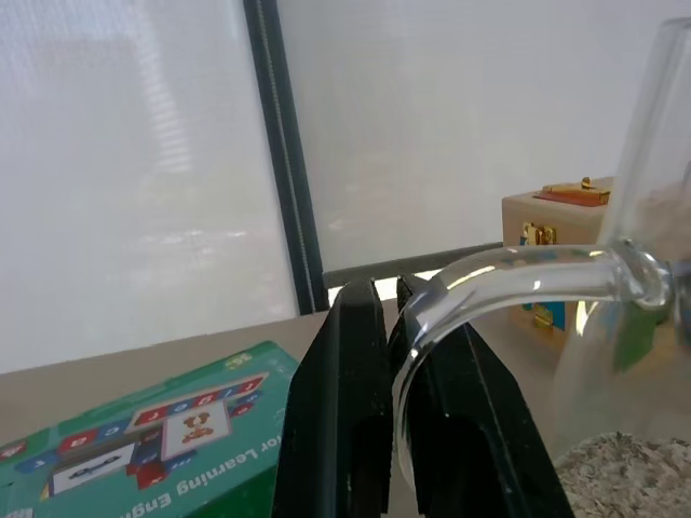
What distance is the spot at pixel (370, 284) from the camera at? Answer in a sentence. The camera's distance to the spot at pixel (370, 284) comes out to 0.081 m.
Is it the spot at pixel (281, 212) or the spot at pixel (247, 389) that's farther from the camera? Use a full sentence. Out of the spot at pixel (281, 212) and the spot at pixel (247, 389), the one further from the camera is the spot at pixel (281, 212).
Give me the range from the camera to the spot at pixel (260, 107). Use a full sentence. From the viewpoint of this photo, the spot at pixel (260, 107) is 0.667 m away.
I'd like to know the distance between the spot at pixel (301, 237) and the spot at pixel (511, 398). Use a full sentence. The distance of the spot at pixel (301, 237) from the spot at pixel (511, 398) is about 0.663 m.
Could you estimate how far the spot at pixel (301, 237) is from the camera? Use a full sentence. Along the camera's viewing axis, the spot at pixel (301, 237) is 0.716 m out.
